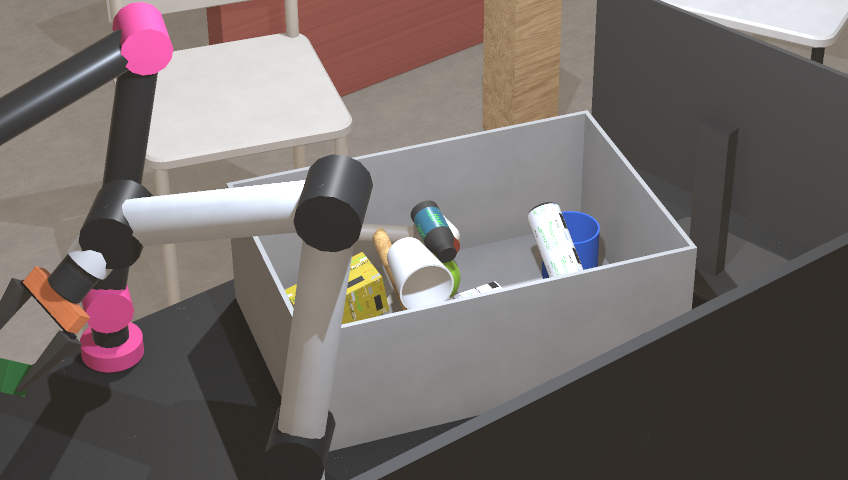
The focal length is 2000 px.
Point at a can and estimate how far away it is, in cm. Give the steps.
Pixel: (553, 239)
Opposite edges: (538, 245), (569, 233)
Size in the image = √((569 − 538)² + (245 − 233)²) = 33 px
True size ≈ 5.1 cm
Distance = focal length × true size / size in the image = 2000 × 5.1 / 33 = 309.1 cm
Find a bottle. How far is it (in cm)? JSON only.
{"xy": [434, 230], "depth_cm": 302.6}
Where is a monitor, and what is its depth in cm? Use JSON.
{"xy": [724, 131], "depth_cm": 304.5}
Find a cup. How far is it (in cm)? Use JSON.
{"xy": [418, 274], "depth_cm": 301.4}
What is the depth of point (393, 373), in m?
2.839
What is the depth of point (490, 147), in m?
3.175
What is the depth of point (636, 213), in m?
3.081
